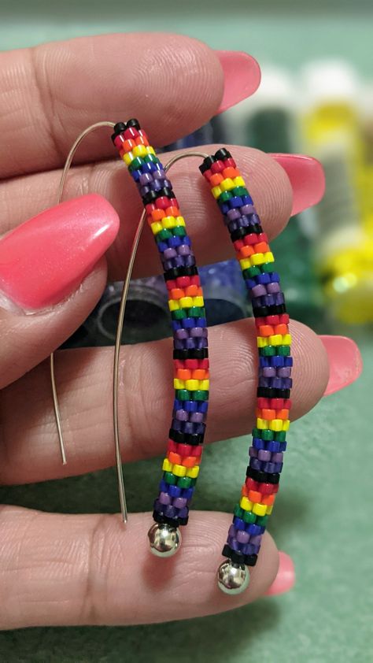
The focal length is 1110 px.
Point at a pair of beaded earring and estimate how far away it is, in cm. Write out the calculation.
Location: (196, 352)
Edge pixels: (184, 155), (235, 592)
Apparent span = sqrt((235 - 184)^2 + (592 - 155)^2) = 440 px
True span ≈ 6.6 cm
Depth = focal length * true span / apparent span = 1110 * 6.6 / 440 = 16.6 cm
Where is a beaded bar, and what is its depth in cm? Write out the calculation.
Location: (269, 359)
Edge pixels: (222, 148), (253, 564)
Apparent span = sqrt((253 - 222)^2 + (564 - 148)^2) = 417 px
True span ≈ 6.2 cm
Depth = focal length * true span / apparent span = 1110 * 6.2 / 417 = 16.5 cm
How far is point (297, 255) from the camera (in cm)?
23.2
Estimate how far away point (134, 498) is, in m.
0.193
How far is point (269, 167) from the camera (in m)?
0.175
